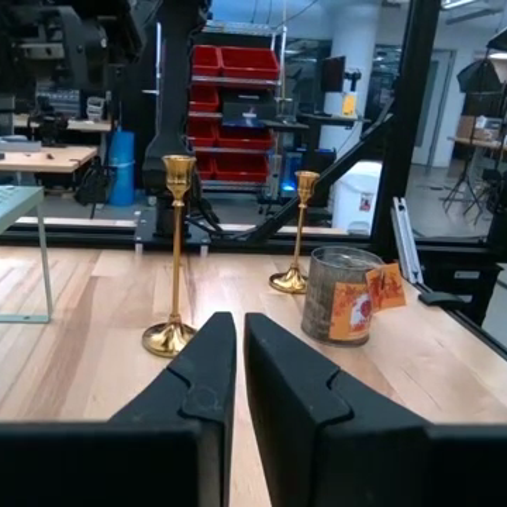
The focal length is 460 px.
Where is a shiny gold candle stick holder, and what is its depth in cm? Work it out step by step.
Pixel: (165, 337)
Opposite edges: (166, 357), (190, 157)
Size in pixels = √((190 − 166)² + (357 − 157)²) = 201 px
True size ≈ 20.8 cm
Distance = focal length × true size / size in pixels = 460 × 20.8 / 201 = 47.6 cm
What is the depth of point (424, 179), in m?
3.674
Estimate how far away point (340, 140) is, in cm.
355.3
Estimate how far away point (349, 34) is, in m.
3.591
